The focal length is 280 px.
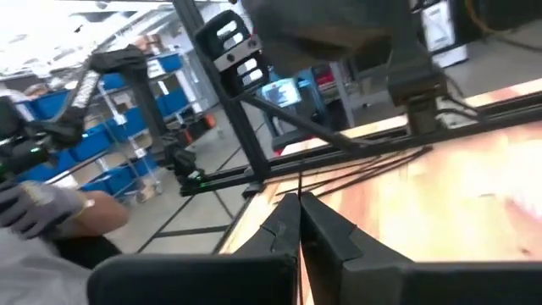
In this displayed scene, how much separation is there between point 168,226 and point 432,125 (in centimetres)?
254.2

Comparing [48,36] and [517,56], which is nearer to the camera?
[517,56]

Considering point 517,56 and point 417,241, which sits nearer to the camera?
point 417,241

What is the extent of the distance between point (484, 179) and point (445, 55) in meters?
3.746

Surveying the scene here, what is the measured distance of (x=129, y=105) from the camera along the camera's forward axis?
11.245 ft

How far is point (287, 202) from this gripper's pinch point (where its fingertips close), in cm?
1.7

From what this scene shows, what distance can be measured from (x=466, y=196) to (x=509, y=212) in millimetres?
51

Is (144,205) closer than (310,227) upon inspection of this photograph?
No

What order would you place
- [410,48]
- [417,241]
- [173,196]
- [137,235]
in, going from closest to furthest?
[417,241], [410,48], [137,235], [173,196]

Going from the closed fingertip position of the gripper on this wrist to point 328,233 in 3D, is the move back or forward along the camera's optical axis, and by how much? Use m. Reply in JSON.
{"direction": "back", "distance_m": 0.038}

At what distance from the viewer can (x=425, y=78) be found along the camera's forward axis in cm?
45.1

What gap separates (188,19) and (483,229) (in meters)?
0.577

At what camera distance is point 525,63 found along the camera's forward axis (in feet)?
8.116

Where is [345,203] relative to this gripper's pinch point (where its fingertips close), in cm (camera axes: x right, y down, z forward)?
(11.1, 6.2, 34.1)

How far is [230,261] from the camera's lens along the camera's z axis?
0.035 metres

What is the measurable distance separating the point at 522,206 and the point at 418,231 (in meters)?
0.113

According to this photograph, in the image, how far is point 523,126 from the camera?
0.437m

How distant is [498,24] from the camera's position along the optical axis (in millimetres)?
3176

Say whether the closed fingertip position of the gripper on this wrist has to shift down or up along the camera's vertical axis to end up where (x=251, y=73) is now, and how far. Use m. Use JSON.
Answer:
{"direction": "up", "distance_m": 0.174}

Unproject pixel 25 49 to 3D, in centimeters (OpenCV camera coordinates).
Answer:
(-293.8, -125.4, 325.5)

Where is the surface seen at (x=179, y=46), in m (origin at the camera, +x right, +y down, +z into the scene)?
(-1.518, -1.775, 4.480)

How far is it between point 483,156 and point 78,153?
346.1 centimetres

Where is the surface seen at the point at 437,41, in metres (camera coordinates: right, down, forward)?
(2.053, -1.407, 3.375)

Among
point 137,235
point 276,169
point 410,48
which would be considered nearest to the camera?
point 410,48

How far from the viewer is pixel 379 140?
551mm

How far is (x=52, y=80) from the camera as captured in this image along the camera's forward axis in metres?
3.060

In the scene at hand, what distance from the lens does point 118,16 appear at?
13.599 ft
